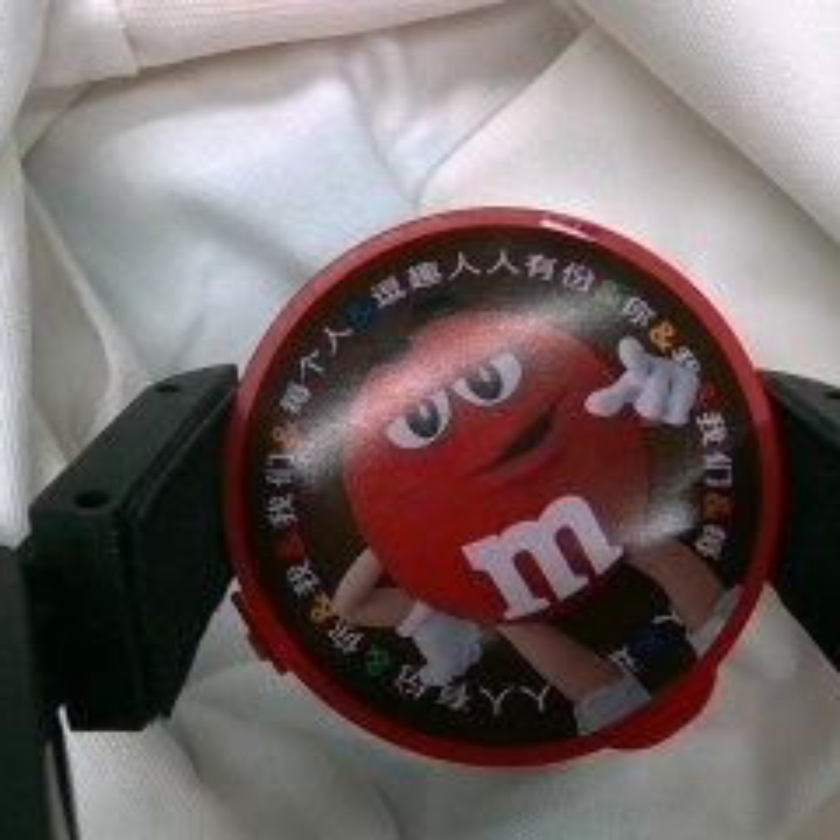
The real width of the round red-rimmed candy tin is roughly six centimetres.
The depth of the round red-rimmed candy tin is seven centimetres.
